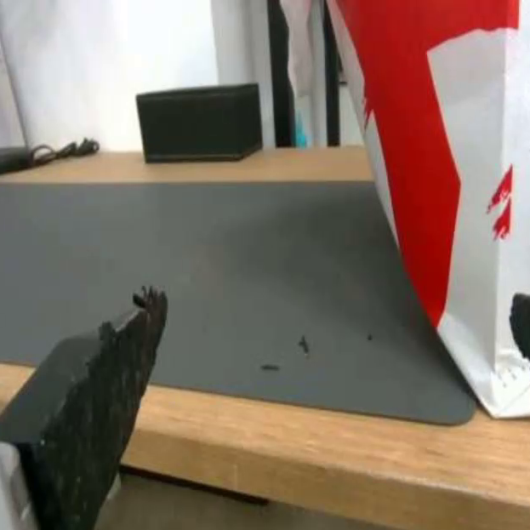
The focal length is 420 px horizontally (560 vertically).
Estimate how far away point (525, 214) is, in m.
0.211
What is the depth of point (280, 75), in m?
0.959
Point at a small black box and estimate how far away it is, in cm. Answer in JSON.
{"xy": [203, 124], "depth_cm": 75.4}
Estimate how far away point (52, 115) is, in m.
0.975
